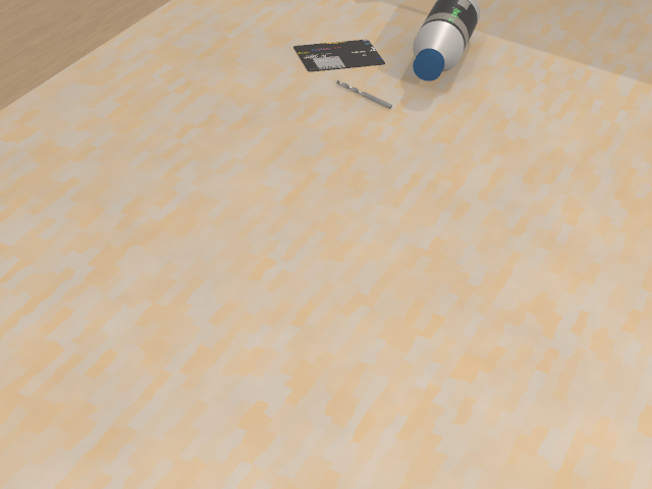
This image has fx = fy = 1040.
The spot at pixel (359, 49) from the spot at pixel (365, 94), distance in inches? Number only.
3.8

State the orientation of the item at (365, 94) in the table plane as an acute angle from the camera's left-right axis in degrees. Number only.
38

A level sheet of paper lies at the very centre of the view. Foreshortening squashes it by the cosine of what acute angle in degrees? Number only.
51

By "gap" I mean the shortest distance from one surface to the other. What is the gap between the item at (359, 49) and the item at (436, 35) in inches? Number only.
1.3

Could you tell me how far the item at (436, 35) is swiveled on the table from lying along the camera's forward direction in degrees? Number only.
15

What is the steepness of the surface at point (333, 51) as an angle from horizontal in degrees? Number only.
0

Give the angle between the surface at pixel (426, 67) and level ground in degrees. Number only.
90

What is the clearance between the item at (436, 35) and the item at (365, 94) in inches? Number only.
2.0

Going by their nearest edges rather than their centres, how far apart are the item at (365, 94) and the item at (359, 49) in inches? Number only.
1.1

